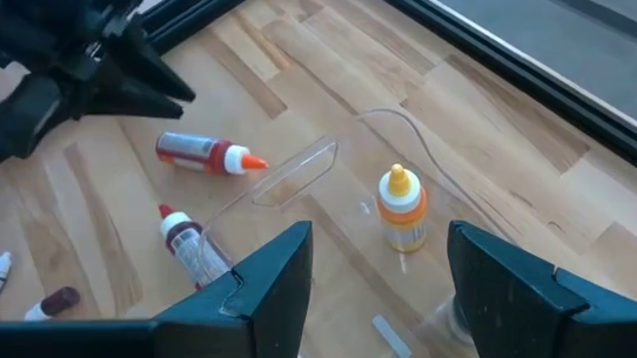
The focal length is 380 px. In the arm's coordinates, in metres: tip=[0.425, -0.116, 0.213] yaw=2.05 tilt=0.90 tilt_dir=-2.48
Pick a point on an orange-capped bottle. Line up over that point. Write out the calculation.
Orange-capped bottle: pixel (210, 155)
Going straight down, the gripper lands at: (430, 337)
Offset right in the picture: about -0.193 m
Offset up in the picture: about 0.166 m
Picture right, in the arm's axes = (cos(yaw), sin(yaw)) = (cos(2.05), sin(2.05)) = (-0.461, 0.887)
Picture up, in the arm's axes = (-sin(yaw), cos(yaw)) = (-0.887, -0.461)
Move = offset right * picture right + offset up * picture up = -0.193 * (-0.461, 0.887) + 0.166 * (-0.887, -0.461) = (-0.058, -0.248) m
New position = tip + move = (0.425, -0.116) + (-0.058, -0.248) = (0.367, -0.364) m
Distance to move = sqrt((-0.058)^2 + (-0.248)^2) = 0.255 m
Lined up before the move (within 0.02 m)? 0.255 >= 0.02, so no
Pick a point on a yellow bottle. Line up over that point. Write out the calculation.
Yellow bottle: pixel (402, 201)
Going straight down, the gripper lands at: (430, 337)
Offset right in the picture: about -0.006 m
Offset up in the picture: about 0.071 m
Picture right, in the arm's axes = (cos(yaw), sin(yaw)) = (cos(2.05), sin(2.05)) = (-0.461, 0.887)
Picture up, in the arm's axes = (-sin(yaw), cos(yaw)) = (-0.887, -0.461)
Move = offset right * picture right + offset up * picture up = -0.006 * (-0.461, 0.887) + 0.071 * (-0.887, -0.461) = (-0.060, -0.038) m
New position = tip + move = (0.425, -0.116) + (-0.060, -0.038) = (0.365, -0.154) m
Distance to move = sqrt((-0.060)^2 + (-0.038)^2) = 0.071 m
Lined up before the move (within 0.02 m)? 0.071 >= 0.02, so no
